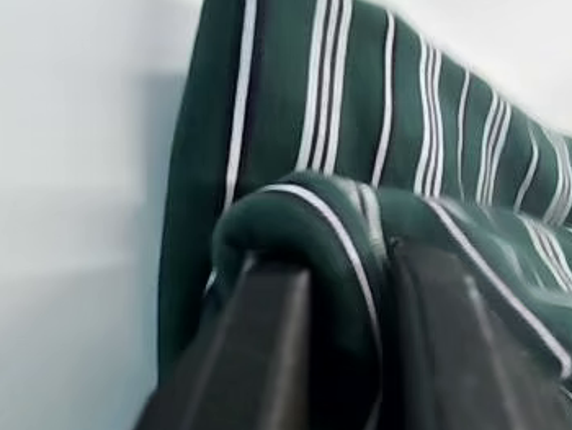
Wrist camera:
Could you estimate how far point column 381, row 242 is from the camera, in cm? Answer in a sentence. Looking through the camera, point column 381, row 242 is about 9.1 cm away.
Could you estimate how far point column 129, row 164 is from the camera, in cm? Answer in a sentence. Looking through the camera, point column 129, row 164 is about 10.7 cm away.
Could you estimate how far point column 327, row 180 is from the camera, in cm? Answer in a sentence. Looking through the camera, point column 327, row 180 is about 9.4 cm away.
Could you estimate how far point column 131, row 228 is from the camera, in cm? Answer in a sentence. Looking through the camera, point column 131, row 228 is about 10.4 cm away.
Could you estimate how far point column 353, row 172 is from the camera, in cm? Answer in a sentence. Looking through the camera, point column 353, row 172 is about 11.8 cm away.
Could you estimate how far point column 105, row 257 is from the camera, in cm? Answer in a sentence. Looking through the camera, point column 105, row 257 is about 10.0 cm away.
